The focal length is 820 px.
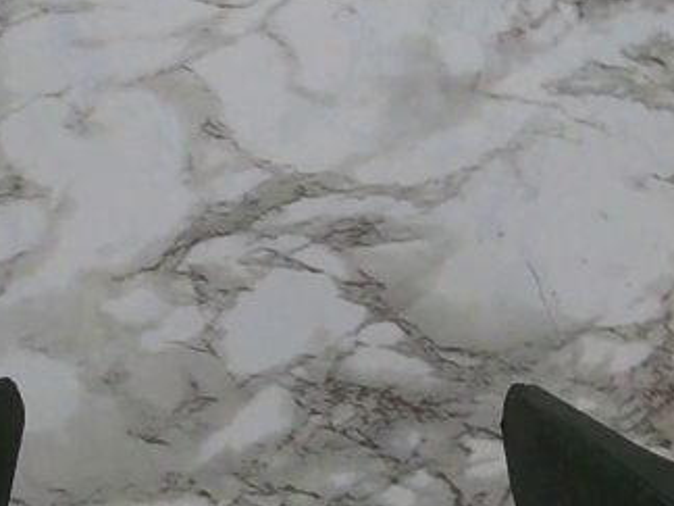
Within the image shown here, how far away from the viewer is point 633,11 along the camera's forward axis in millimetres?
390

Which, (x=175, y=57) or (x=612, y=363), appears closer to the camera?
(x=612, y=363)

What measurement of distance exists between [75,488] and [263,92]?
0.187 meters

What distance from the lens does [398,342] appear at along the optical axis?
32.1 cm

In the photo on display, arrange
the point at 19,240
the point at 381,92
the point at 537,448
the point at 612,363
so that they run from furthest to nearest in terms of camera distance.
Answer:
the point at 381,92
the point at 19,240
the point at 612,363
the point at 537,448

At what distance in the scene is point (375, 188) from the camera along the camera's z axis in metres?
0.350

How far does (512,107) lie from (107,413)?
0.709 feet

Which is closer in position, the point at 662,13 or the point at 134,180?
the point at 134,180

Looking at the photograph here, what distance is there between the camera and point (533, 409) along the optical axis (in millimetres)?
132

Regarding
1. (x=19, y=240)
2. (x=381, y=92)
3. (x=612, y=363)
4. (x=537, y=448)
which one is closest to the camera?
(x=537, y=448)

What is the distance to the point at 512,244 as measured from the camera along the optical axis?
33.9 centimetres

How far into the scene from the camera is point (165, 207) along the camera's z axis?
1.133 feet

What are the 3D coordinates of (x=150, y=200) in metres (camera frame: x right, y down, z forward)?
(-0.080, -0.022, 0.347)

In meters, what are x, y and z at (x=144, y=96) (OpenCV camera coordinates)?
(-0.087, -0.070, 0.369)

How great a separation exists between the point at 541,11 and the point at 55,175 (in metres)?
0.234

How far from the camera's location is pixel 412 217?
344 millimetres

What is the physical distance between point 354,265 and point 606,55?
15.5 cm

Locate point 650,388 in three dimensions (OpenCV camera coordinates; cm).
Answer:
(11.9, 5.2, 31.4)

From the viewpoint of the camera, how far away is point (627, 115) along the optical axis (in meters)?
0.365

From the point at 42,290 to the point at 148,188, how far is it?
6.2cm

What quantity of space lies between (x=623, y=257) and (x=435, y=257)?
7.6 cm

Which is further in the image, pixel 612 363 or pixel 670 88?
pixel 670 88

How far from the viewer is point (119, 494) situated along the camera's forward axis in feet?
0.967
